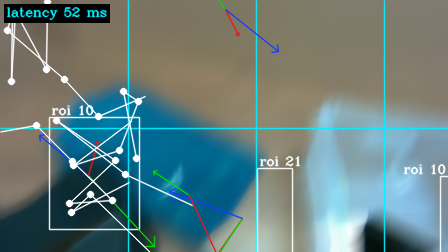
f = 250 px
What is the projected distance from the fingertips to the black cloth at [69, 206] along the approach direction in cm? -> 16.9 cm
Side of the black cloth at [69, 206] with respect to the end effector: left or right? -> Left
